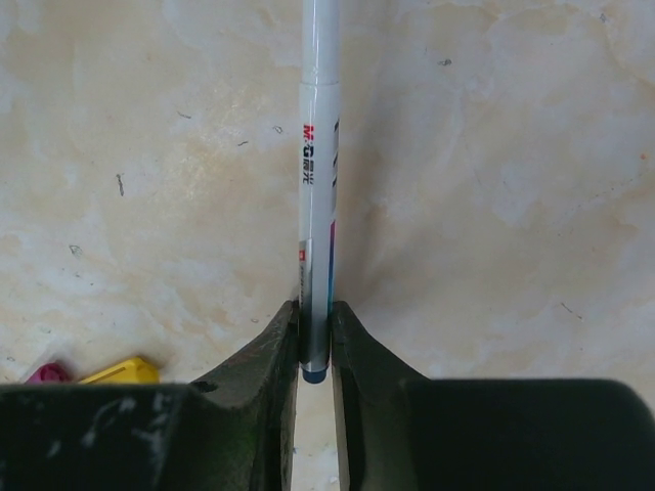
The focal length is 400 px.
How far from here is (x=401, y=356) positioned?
0.161 metres

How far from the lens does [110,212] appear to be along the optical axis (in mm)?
135

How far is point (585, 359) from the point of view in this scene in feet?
0.537

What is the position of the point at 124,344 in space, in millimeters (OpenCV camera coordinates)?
(-80, 37, 156)

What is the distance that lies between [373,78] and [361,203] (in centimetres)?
3.9

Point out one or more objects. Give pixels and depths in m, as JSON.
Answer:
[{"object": "pen", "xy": [318, 153], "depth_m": 0.111}]

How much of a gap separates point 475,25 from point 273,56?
0.059 meters

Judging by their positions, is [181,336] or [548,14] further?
[181,336]

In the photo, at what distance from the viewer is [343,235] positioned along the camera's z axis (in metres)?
0.140

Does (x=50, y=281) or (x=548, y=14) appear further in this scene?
(x=50, y=281)

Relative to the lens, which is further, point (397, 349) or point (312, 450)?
point (312, 450)

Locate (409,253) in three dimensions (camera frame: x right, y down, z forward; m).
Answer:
(0.029, 0.002, 0.143)

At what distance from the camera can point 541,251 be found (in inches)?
5.67

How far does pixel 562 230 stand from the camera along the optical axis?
14.1 cm

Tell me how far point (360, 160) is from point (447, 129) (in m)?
0.029

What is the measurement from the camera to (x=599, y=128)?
0.418 feet

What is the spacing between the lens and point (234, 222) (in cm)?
13.8

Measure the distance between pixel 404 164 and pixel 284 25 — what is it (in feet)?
0.181
